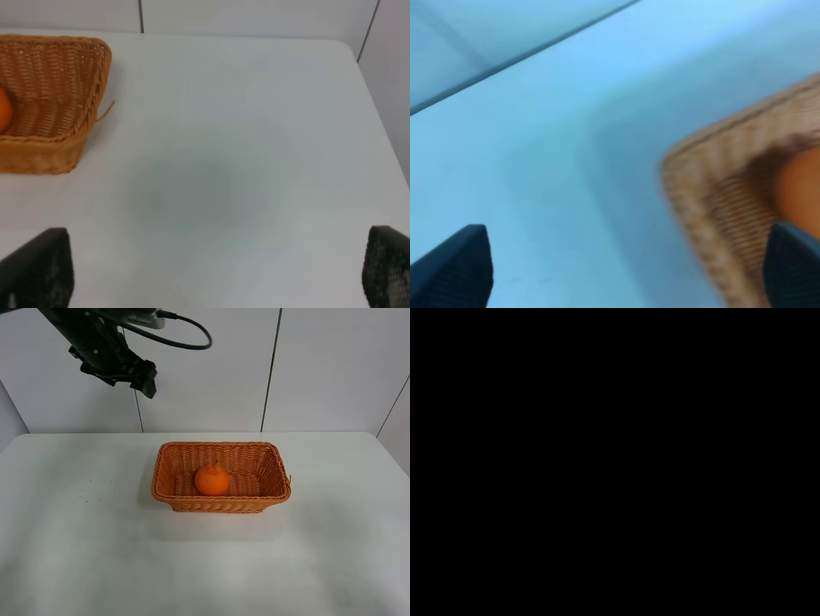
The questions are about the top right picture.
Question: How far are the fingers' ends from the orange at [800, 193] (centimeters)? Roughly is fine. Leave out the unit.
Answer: 25

